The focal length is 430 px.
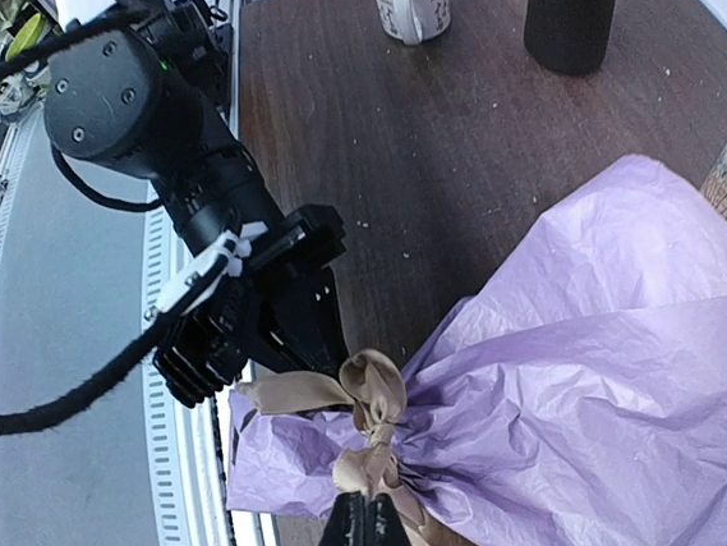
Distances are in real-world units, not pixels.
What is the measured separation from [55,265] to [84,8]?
417 millimetres

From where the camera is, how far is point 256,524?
32.6 centimetres

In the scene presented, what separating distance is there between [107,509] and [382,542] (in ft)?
1.444

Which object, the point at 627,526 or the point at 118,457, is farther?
the point at 118,457

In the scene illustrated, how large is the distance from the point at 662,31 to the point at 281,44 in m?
0.523

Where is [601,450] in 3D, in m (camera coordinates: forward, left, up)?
(0.188, -0.123, -0.091)

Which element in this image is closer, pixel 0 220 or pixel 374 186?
pixel 374 186

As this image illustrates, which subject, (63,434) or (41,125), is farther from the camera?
(41,125)

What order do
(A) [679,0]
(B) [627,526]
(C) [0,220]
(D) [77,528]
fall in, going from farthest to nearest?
(C) [0,220] → (A) [679,0] → (D) [77,528] → (B) [627,526]

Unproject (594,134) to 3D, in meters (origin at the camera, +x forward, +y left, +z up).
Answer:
(0.388, -0.238, 0.142)

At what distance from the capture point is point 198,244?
0.217 m

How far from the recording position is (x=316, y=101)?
1.565 ft

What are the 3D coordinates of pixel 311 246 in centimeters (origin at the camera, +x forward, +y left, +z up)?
(21.7, 2.6, 1.4)

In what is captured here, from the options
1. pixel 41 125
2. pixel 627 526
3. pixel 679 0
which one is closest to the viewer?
pixel 627 526

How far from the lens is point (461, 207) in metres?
0.390

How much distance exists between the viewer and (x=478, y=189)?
392 mm

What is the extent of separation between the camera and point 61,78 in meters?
0.141

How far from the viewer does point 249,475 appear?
23.9cm

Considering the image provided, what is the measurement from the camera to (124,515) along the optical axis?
1.138 ft

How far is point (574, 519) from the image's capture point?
7.31 inches

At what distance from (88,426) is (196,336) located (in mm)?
376

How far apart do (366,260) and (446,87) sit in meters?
0.220

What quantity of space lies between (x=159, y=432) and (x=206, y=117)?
0.310 meters
